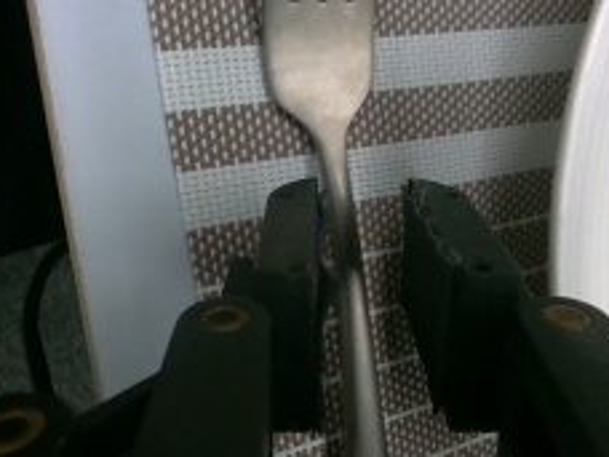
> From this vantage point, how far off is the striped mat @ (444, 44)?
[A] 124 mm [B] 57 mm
A
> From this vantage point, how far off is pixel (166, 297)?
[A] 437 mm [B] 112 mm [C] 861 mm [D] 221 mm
B
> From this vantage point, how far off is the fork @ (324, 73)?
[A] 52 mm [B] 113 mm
B
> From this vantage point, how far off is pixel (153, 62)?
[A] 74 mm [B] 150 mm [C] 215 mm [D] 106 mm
D
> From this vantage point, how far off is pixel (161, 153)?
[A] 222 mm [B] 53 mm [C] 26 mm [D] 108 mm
D
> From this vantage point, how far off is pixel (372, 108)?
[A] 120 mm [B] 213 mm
A
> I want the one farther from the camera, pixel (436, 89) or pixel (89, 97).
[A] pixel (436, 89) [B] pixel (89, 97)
A
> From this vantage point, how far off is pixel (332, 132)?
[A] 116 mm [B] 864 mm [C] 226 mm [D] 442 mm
A
